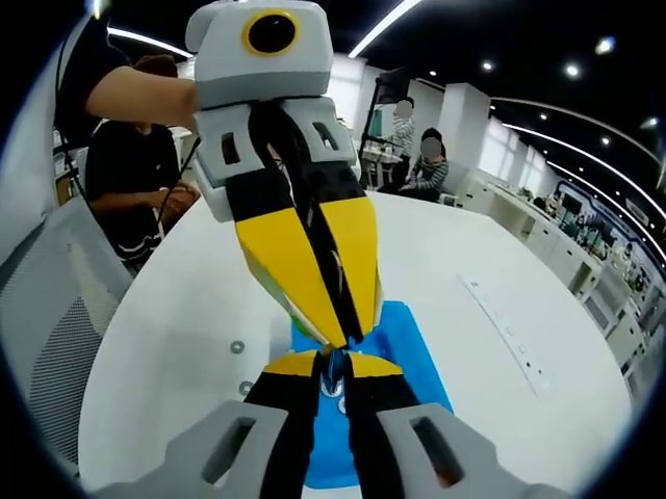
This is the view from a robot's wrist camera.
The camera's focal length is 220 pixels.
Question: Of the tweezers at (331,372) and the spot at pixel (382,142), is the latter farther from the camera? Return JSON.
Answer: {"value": true}

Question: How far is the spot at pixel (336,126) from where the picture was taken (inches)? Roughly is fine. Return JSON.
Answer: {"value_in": 4}

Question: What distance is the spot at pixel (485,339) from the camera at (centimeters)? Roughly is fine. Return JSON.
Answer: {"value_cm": 26}

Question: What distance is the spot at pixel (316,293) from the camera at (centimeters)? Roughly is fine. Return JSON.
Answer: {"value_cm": 6}

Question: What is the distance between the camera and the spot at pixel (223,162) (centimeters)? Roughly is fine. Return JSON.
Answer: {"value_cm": 8}

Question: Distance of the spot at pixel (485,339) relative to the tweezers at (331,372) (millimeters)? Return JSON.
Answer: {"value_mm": 291}

